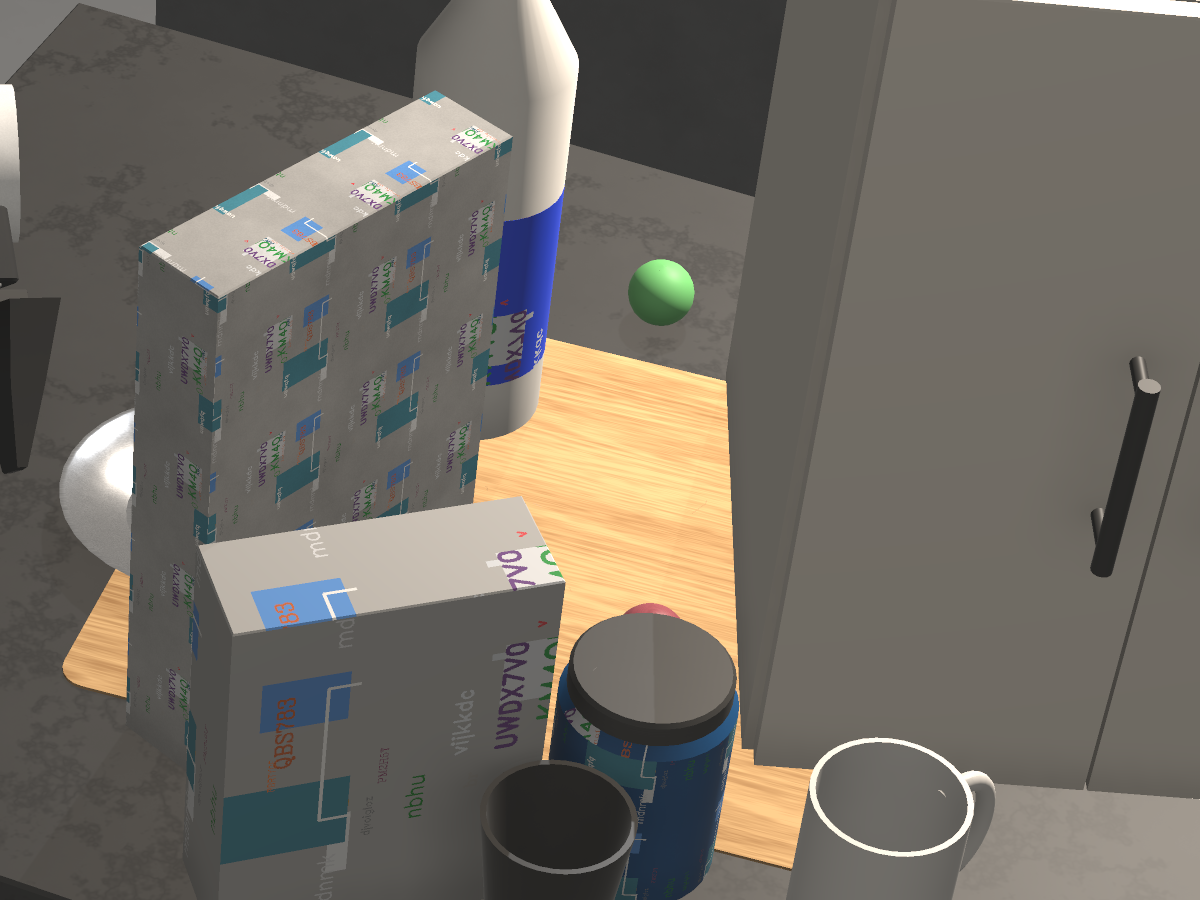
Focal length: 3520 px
| estimated depth of the ball at x=661, y=292 | 209cm |
| the ball at x=661, y=292_width | 4cm |
